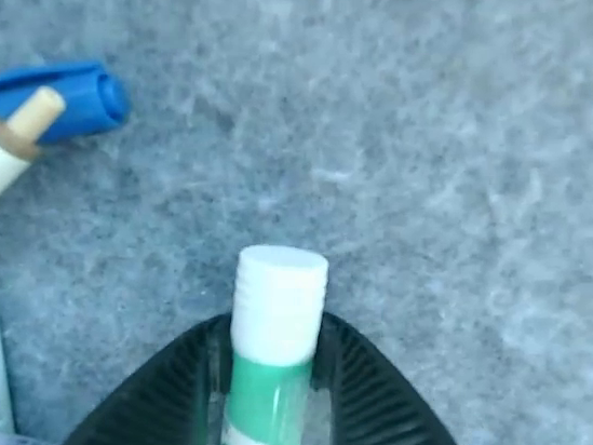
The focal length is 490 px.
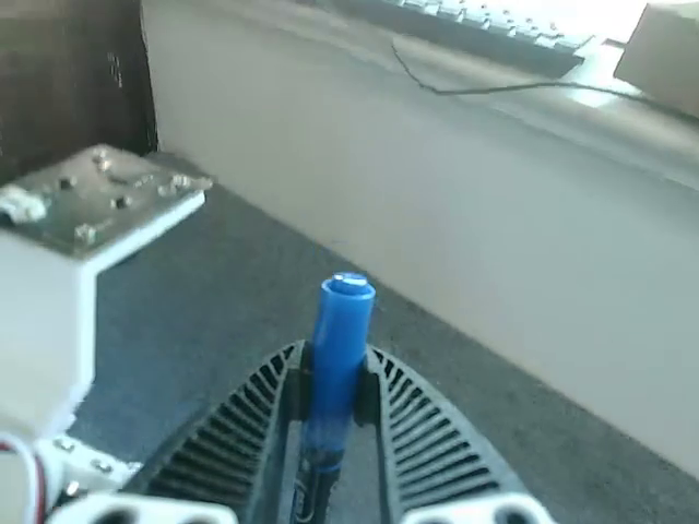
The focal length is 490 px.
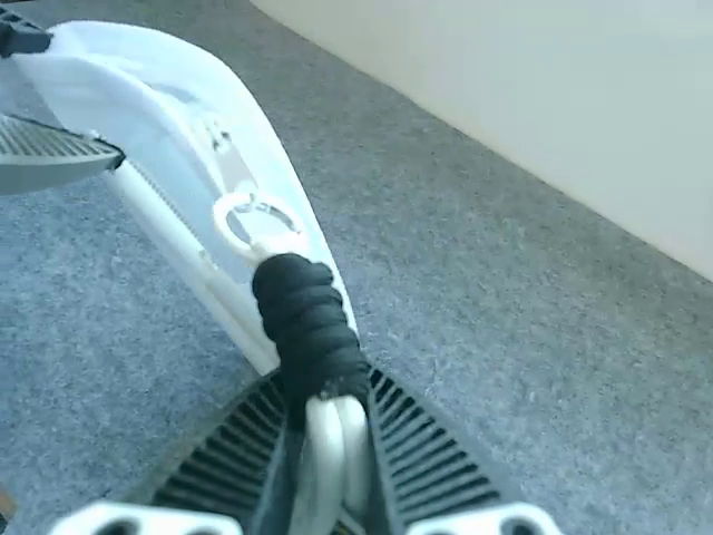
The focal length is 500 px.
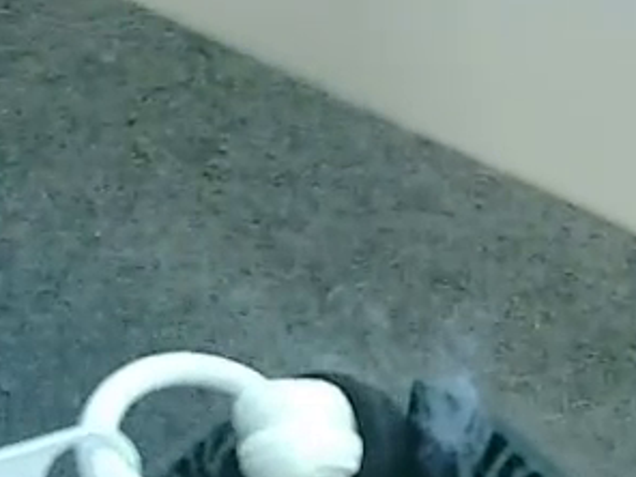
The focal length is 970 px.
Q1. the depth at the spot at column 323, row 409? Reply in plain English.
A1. In camera coordinates, the spot at column 323, row 409 has a depth of 11.2 cm.

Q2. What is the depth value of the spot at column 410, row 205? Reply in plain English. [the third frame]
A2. The spot at column 410, row 205 appears at a camera distance of 46.0 cm.

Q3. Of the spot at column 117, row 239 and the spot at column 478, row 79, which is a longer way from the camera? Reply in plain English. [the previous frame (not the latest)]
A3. Measured from the camera, the farther of the spot at column 117, row 239 and the spot at column 478, row 79 is the spot at column 478, row 79.

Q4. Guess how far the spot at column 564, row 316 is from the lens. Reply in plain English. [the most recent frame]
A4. The distance from the camera to the spot at column 564, row 316 is 32.8 cm.

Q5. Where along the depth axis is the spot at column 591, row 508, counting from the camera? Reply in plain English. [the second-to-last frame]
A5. The distance between the lens and the spot at column 591, row 508 is 30.8 cm.

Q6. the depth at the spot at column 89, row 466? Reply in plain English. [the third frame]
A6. The spot at column 89, row 466 is at a depth of 26.2 cm.

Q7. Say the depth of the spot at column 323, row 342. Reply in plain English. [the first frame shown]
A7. Along the camera's viewing axis, the spot at column 323, row 342 is 11.4 cm out.

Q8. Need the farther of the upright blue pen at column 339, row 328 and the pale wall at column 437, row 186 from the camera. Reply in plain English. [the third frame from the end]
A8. Of the upright blue pen at column 339, row 328 and the pale wall at column 437, row 186, the more distant from the viewpoint is the pale wall.

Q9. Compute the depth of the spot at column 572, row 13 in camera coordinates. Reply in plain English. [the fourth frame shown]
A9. The estimated depth of the spot at column 572, row 13 from the camera is 34.4 cm.

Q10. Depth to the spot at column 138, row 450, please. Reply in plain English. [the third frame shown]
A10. The estimated depth of the spot at column 138, row 450 from the camera is 27.3 cm.

